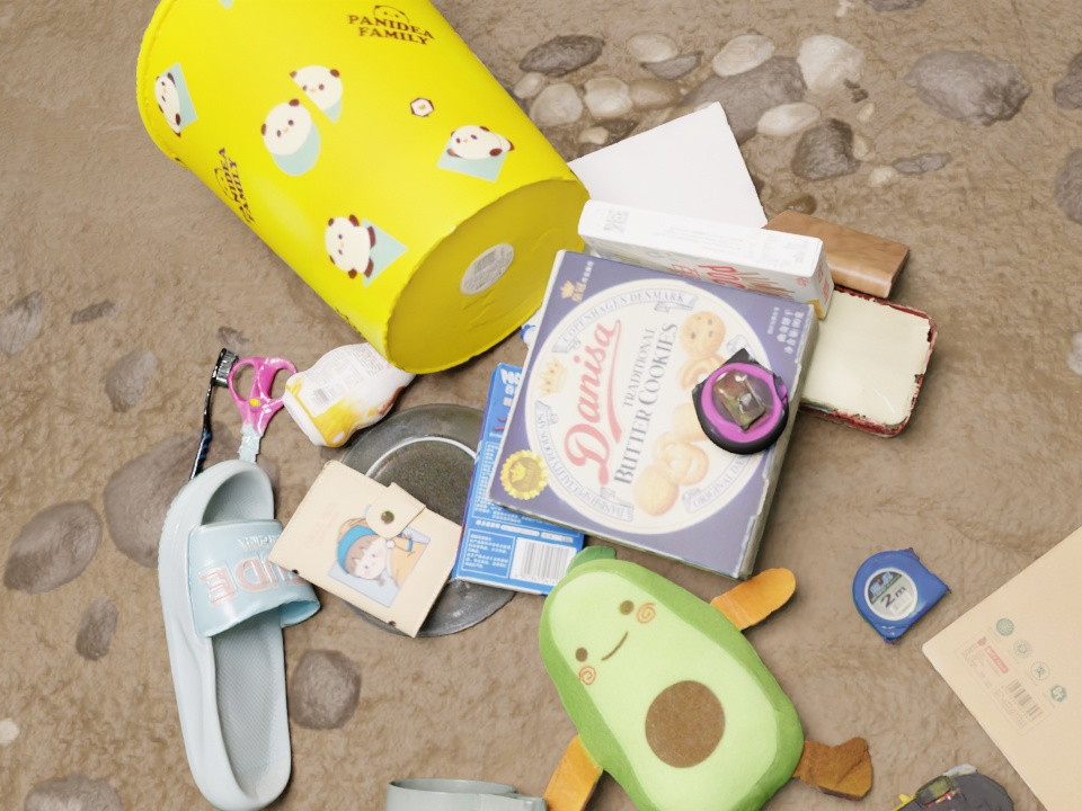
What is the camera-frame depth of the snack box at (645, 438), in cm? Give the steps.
Opposite edges: (690, 277), (618, 544)
Real size across the view ≈ 18.3 cm
Size in the image = √((690 - 618)² + (544 - 277)²) = 277 px
Focal length ≈ 1030 px
Distance = focal length · real size / size in the image = 1030 · 18.3 / 277 = 68.0 cm
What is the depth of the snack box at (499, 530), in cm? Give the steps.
Opposite edges: (519, 366), (477, 583)
Real size across the view ≈ 15.9 cm
Size in the image = √((519 - 477)² + (583 - 366)²) = 221 px
Distance = focal length · real size / size in the image = 1030 · 15.9 / 221 = 74.1 cm
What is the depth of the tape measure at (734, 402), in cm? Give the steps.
Opposite edges: (714, 370), (774, 443)
Real size across the view ≈ 5.8 cm
Size in the image = √((774 - 714)² + (443 - 370)²) = 94 px
Distance = focal length · real size / size in the image = 1030 · 5.8 / 94 = 63.6 cm
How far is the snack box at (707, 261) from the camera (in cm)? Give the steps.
Opposite edges: (581, 213), (834, 284)
Real size across the view ≈ 17.2 cm
Size in the image = √((834 - 581)² + (284 - 213)²) = 263 px
Distance = focal length · real size / size in the image = 1030 · 17.2 / 263 = 67.4 cm
